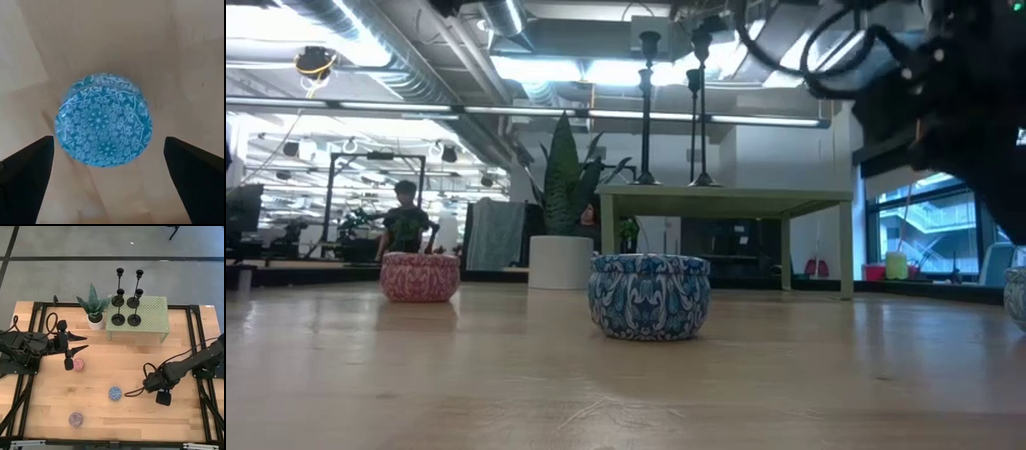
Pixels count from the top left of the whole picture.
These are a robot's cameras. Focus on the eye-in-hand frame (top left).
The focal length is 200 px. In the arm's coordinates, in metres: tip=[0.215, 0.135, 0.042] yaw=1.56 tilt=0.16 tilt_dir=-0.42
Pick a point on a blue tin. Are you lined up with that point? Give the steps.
Blue tin: pixel (104, 120)
Going straight down, the gripper lands at: (112, 134)
Error right in the picture ≈ -0.005 m
Error up in the picture ≈ 0.009 m
Picture right, in the arm's axes = (cos(yaw), sin(yaw)) = (cos(1.56), sin(1.56)) = (0.011, 1.000)
Picture up, in the arm's axes = (-sin(yaw), cos(yaw)) = (-1.000, 0.011)
Move = error right · picture right + error up · picture up = -0.005 · (0.011, 1.000) + 0.009 · (-1.000, 0.011) = (-0.009, -0.005) m
Goal = tip + move = (0.215, 0.135) + (-0.009, -0.005) = (0.206, 0.130) m
Distance to move = √((-0.009)² + (-0.005)²) = 0.010 m
Lined up (within 0.02 m)? 0.010 < 0.02, so yes
